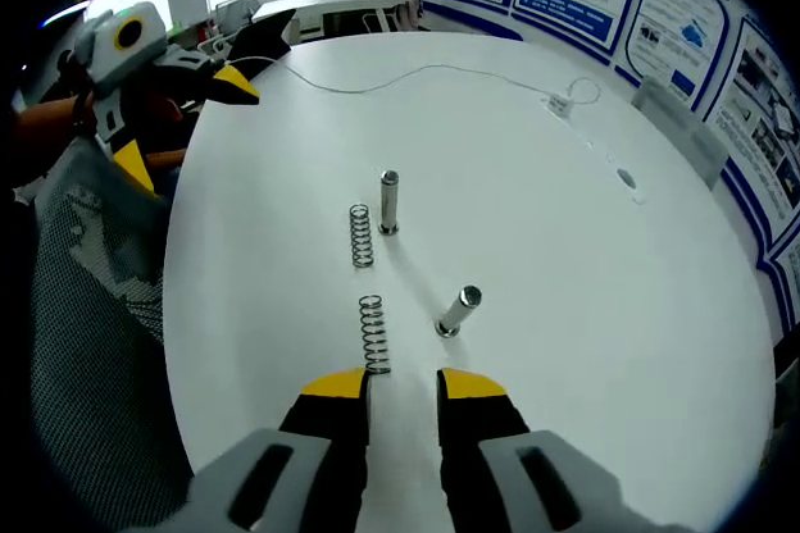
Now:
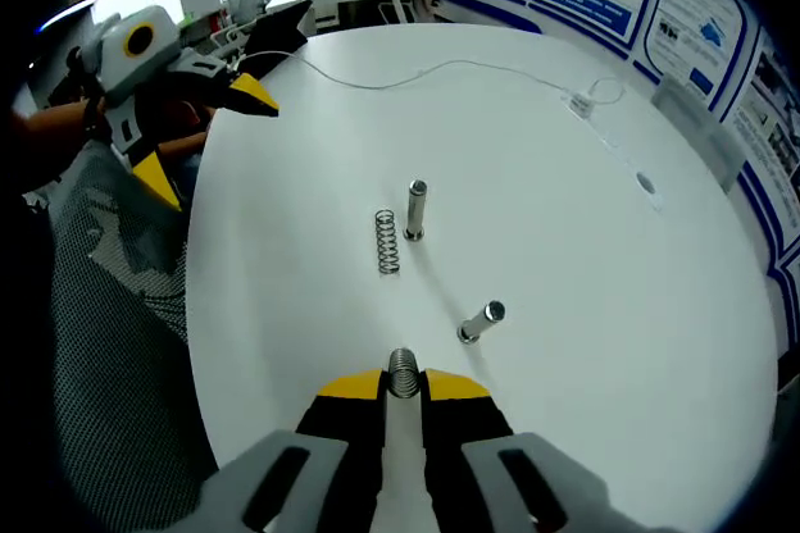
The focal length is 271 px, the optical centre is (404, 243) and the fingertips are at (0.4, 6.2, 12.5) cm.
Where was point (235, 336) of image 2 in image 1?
[211, 335]
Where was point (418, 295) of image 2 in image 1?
[393, 288]
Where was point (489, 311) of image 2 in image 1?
[464, 296]
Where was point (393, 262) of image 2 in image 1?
[368, 256]
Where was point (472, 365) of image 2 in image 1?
[452, 359]
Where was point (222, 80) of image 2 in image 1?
[206, 71]
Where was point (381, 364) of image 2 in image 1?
[359, 361]
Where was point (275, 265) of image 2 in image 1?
[251, 262]
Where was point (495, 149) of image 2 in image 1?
[471, 147]
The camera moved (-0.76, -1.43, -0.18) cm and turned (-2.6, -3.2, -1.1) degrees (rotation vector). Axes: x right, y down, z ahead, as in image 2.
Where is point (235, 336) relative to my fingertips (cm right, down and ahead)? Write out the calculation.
In image 1: (211, 335)
Lens distortion: noticeable, but triangulation still works here
With the camera's turn undone = (211, 335) rotated by (2.6, 3.2, 1.1) degrees = (234, 315)
Parallax in y = 315 - 336 = -21 px
Pixels from centre = 315 - 243 = 72 px
Depth = (focal length * move down - pixels from centre * move ahead) / parallax = (271 * (-1.43) - 72 * (-0.18)) / (-21) = (-387.53 - (-12.96)) / (-21) = -374.57 / (-21) = 17.8 cm
Right of the camera ≈ -13.6 cm
Down from the camera ≈ 7.5 cm
From the fingertips = (right, down, depth) - fingertips = (-13.6, 7.5, 17.8) - (0.4, 6.2, 12.5) = (-14.0, 1.3, 5.3) cm
Between the fingers? no
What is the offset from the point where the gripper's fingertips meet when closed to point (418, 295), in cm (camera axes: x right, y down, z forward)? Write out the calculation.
In image 1: (393, 288)
Lens distortion: small
With the camera's turn undone = (393, 288) rotated by (2.6, 3.2, 1.1) degrees = (407, 275)
Parallax in y = 275 - 295 = -20 px
Pixels from centre = 275 - 243 = 32 px
Depth = (focal length * move down - pixels from centre * move ahead) / parallax = (271 * (-1.43) - 32 * (-0.18)) / (-20) = (-387.53 - (-5.76)) / (-20) = -381.77 / (-20) = 19.1 cm
Right of the camera = (x - centre x) * depth / focal length = (418 - 404) * 19.1 / 271 = 1.0 cm
Down from the camera = (y - centre y) * depth / focal length = (295 - 243) * 19.1 / 271 = 3.7 cm
From the fingertips = (right, down, depth) - fingertips = (1.0, 3.7, 19.1) - (0.4, 6.2, 12.5) = (0.6, -2.5, 6.6) cm
Between the fingers? no
